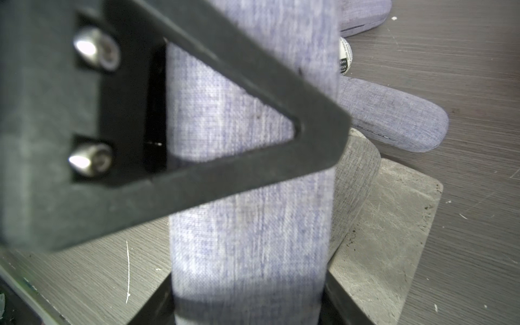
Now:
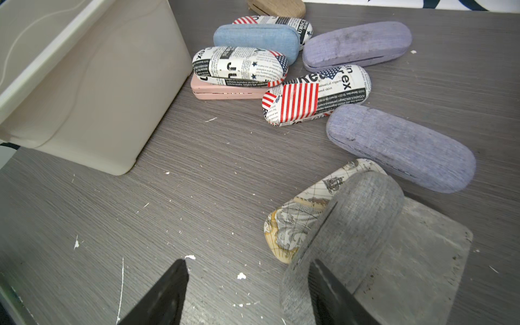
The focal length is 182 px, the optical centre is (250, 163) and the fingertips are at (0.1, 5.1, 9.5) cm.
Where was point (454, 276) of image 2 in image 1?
[425, 224]
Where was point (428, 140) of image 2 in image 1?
[404, 103]
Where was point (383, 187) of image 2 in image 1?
[360, 148]
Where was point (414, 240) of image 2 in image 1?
[391, 196]
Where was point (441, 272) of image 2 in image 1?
[414, 221]
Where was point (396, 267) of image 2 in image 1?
[375, 221]
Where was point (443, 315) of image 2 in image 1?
[416, 257]
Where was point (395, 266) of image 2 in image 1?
[374, 221]
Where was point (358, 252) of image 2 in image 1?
[339, 210]
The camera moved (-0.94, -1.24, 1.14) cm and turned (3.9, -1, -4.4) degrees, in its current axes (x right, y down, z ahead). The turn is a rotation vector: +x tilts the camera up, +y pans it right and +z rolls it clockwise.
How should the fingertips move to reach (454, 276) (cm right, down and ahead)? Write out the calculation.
In image 1: (425, 224)
Lens distortion: small
With the camera's turn undone = (425, 224) rotated by (-3.9, 1, 4.4) degrees = (430, 253)
Disparity in x = 430 - 454 = -24 px
Pixels from centre = 430 - 250 = 180 px
Depth = (focal length · move right - pixels from centre · move ahead) / disparity = (182 · (-0.94) - 180 · 1.14) / (-24) = (-171.08 - 205.2) / (-24) = -376.28 / (-24) = 15.7 cm
Right of the camera ≈ 17.7 cm
Down from the camera ≈ 9.1 cm
From the fingertips = (right, down, depth) - fingertips = (17.7, 9.1, 15.7) - (0.1, 5.1, 9.5) = (17.6, 4.0, 6.2) cm
If I closed now, would that point be between the fingertips? no
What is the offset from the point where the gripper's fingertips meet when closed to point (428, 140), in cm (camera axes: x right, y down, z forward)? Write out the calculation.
In image 1: (404, 103)
Lens distortion: small
With the camera's turn undone = (404, 103) rotated by (-3.9, 1, 4.4) degrees = (410, 128)
Disparity in x = 410 - 428 = -18 px
Pixels from centre = 410 - 250 = 160 px
Depth = (focal length · move right - pixels from centre · move ahead) / disparity = (182 · (-0.94) - 160 · 1.14) / (-18) = (-171.08 - 182.4) / (-18) = -353.48 / (-18) = 19.6 cm
Right of the camera = (x - centre x) · depth / focal length = (428 - 250) · 19.6 / 182 = 19.2 cm
Down from the camera = (y - centre y) · depth / focal length = (140 - 163) · 19.6 / 182 = -2.5 cm
From the fingertips = (right, down, depth) - fingertips = (19.2, -2.5, 19.6) - (0.1, 5.1, 9.5) = (19.1, -7.6, 10.1) cm
If I closed now, would that point be between the fingertips? no
